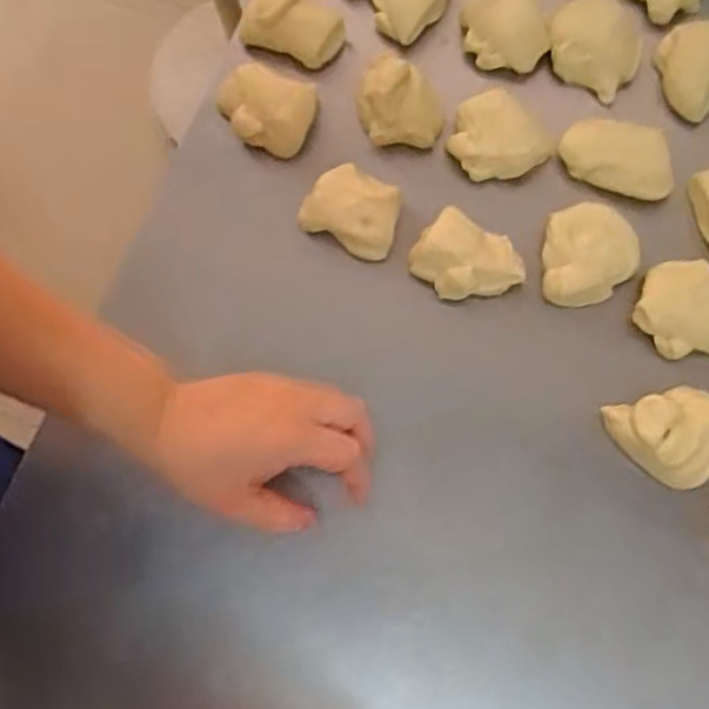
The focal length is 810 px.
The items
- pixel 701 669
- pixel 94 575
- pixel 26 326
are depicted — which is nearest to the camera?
pixel 26 326

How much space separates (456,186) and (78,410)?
306 millimetres

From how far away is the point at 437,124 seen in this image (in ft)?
1.889

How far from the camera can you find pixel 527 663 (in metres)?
0.517

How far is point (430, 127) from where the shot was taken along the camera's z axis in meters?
0.572

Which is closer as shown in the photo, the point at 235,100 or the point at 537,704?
the point at 537,704

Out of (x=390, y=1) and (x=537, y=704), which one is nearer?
(x=537, y=704)

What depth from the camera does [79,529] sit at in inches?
22.22

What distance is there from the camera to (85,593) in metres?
0.556

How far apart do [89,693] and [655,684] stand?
0.354m

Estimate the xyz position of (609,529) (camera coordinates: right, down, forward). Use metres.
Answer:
(0.171, 0.117, 0.540)

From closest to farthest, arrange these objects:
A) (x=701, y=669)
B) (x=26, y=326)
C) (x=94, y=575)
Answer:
(x=26, y=326) → (x=701, y=669) → (x=94, y=575)

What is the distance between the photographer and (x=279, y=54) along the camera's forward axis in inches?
23.88

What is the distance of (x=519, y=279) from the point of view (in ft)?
1.796

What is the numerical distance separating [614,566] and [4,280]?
40.4 cm

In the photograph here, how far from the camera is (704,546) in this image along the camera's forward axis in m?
0.522

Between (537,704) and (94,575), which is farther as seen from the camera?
(94,575)

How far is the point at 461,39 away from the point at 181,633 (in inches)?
18.25

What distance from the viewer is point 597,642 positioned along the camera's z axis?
51.7 cm

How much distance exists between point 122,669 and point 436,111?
428 mm

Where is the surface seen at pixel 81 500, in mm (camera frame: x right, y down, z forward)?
(-181, 97, 567)

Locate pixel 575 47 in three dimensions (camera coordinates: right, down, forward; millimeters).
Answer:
(162, -225, 574)

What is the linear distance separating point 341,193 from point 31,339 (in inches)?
8.69
